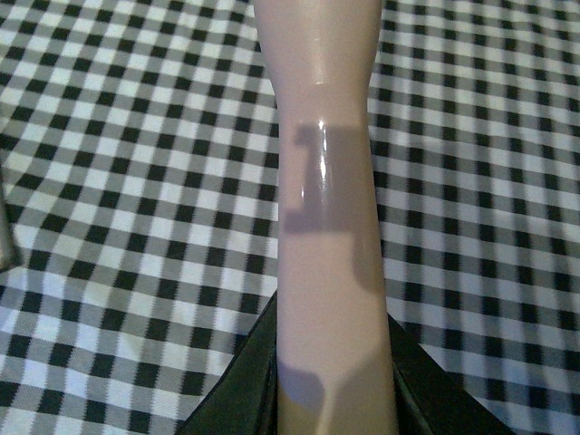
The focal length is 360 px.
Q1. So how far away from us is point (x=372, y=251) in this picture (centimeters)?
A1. about 7.9 centimeters

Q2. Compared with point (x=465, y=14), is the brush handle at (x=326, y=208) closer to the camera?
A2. yep

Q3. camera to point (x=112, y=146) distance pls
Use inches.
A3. about 8.4 inches

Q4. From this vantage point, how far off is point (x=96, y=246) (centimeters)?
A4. about 19.3 centimeters

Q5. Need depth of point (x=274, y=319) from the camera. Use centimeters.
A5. about 8.4 centimeters

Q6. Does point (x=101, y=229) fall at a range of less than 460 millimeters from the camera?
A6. yep

